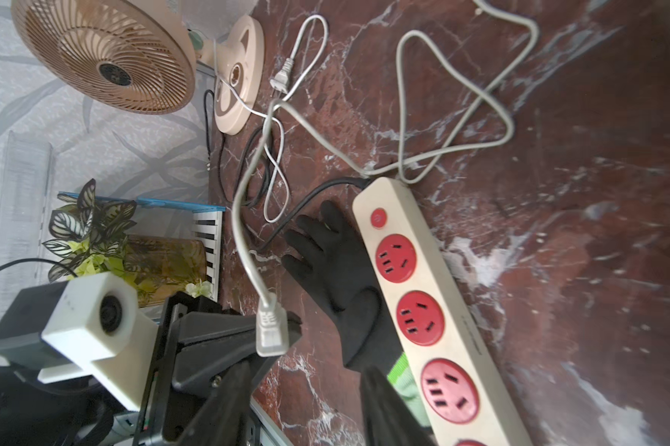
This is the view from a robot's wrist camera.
Input: Which direction, right or left as seen in the image, should the red button seen at (378, 219) be nudged to get it closer to the white plug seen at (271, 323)?
Output: left
Input: To wedge a folded napkin into the gap between the white plug and the red button seen at (378, 219), which side of the white plug should it go against, from the camera's view: right or left?
Output: right
Input: For which would a laser rangefinder at the camera measure a longer light flight time: the white plug or the red button seen at (378, 219)?
Output: the red button
